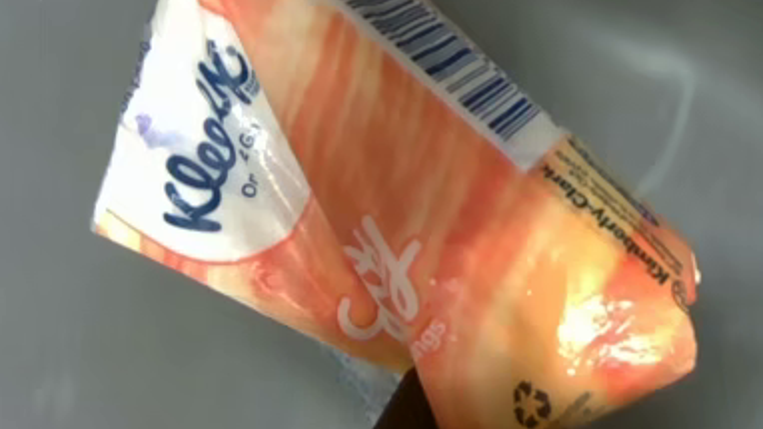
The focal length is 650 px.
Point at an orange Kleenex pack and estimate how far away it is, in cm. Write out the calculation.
Position in the image: (346, 174)
Endpoints: (151, 29), (665, 384)
Apparent size = sqrt((665 - 151)^2 + (384 - 29)^2) = 625 px
Physical size: about 7.3 cm
Depth = focal length * physical size / apparent size = 650 * 7.3 / 625 = 7.6 cm
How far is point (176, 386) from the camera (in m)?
0.11
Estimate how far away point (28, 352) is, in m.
0.11
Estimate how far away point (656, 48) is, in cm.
9.8
